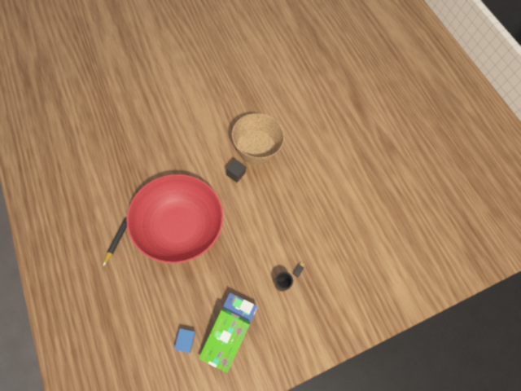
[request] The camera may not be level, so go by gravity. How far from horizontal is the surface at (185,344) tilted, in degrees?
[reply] 0°
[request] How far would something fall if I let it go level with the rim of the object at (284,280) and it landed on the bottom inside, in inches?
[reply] 1 inch
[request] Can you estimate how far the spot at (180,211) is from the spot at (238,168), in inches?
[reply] 6 inches
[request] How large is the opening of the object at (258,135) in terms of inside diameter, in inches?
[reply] 4 inches
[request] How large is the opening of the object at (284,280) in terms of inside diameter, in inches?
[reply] 1 inch
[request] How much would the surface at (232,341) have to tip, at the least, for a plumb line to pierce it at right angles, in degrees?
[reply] 23°
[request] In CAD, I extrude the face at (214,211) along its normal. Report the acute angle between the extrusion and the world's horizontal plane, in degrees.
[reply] 35°
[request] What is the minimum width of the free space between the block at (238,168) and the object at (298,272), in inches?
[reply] 8 inches
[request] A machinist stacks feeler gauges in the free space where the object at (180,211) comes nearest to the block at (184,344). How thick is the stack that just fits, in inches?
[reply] 4 inches
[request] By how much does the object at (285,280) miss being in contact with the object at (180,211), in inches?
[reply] 5 inches
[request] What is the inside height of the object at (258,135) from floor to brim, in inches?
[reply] 2 inches
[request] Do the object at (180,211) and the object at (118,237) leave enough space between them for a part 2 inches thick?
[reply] No
